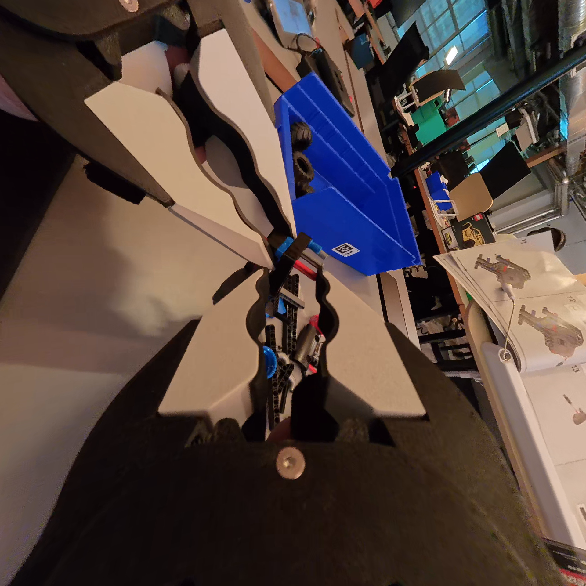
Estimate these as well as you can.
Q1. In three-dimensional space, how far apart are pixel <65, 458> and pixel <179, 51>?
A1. 217mm

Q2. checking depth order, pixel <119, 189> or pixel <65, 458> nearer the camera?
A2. pixel <119, 189>

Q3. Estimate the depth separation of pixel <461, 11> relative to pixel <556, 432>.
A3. 4450mm

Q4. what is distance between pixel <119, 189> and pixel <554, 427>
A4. 428mm

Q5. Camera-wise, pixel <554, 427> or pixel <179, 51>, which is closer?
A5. pixel <179, 51>

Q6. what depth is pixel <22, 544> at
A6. 120mm

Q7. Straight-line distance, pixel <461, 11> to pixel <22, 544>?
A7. 7925mm

